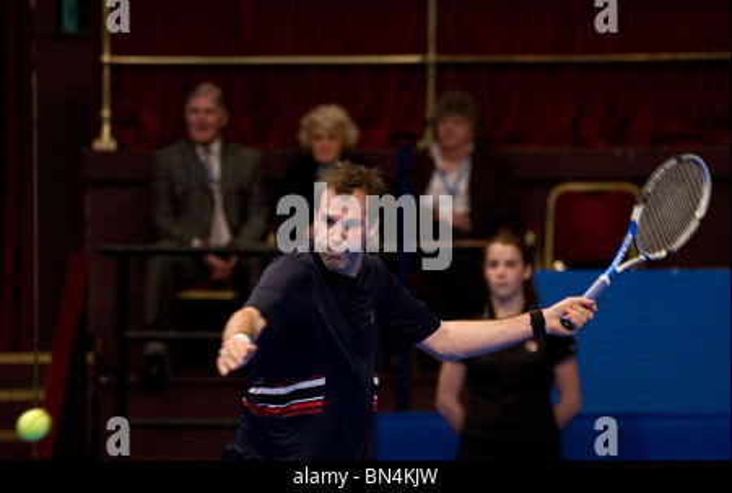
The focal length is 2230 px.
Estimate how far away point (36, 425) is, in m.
9.633
